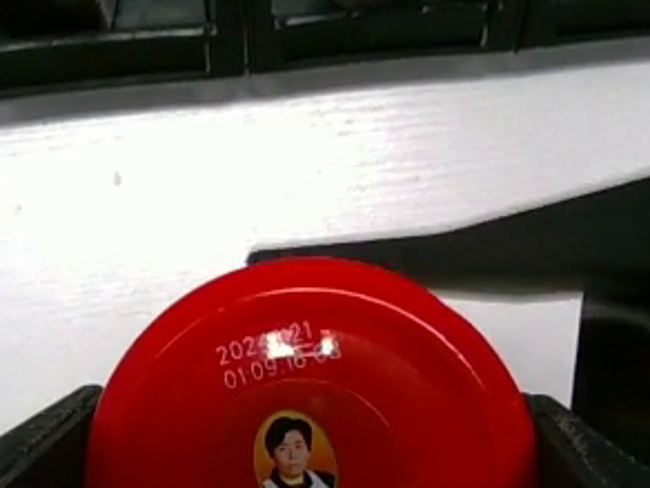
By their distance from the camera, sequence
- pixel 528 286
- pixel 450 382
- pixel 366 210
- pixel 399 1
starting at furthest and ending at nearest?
pixel 366 210 → pixel 399 1 → pixel 528 286 → pixel 450 382

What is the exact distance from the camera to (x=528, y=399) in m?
0.140

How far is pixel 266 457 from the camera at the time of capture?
0.401 feet

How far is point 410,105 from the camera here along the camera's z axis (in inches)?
16.44

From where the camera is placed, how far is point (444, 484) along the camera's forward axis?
4.77 inches

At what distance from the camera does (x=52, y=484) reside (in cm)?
11.3

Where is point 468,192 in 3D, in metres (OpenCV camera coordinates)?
(0.069, -0.024, 0.419)

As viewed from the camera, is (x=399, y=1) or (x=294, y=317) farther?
(x=399, y=1)

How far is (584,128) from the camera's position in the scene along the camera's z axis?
0.430 m

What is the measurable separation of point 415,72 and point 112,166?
0.147m

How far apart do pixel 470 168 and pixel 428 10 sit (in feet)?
0.267

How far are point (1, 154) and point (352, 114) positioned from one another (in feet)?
0.518

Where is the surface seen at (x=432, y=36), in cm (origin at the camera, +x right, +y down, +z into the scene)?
(4.7, -8.9, 38.4)

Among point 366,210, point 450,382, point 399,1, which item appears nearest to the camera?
point 450,382

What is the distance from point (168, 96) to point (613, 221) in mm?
290

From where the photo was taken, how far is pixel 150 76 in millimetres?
371

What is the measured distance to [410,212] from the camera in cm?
41.4

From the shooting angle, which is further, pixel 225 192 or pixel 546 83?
pixel 546 83

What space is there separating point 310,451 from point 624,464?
0.043m

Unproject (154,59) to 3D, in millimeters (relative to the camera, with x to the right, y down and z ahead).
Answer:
(-69, -75, 364)

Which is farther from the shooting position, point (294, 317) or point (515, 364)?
point (515, 364)

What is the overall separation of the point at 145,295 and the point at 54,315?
0.133 feet

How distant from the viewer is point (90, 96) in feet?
1.299
